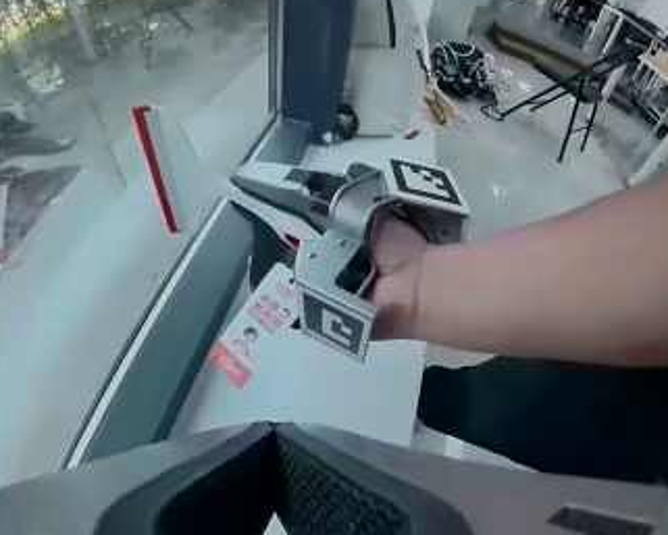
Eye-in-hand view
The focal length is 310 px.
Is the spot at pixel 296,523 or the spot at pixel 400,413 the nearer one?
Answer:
The spot at pixel 296,523.
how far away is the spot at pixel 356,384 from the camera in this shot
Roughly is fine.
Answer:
411 mm.
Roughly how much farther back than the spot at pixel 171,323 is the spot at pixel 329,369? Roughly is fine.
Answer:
58 mm.
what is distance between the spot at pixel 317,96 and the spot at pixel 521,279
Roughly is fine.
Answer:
568 mm.
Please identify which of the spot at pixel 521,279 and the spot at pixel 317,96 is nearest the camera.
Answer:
The spot at pixel 521,279.
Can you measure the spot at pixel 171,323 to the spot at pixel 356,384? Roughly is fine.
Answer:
257 mm.
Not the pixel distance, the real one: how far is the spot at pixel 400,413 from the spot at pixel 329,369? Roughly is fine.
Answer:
110 mm.
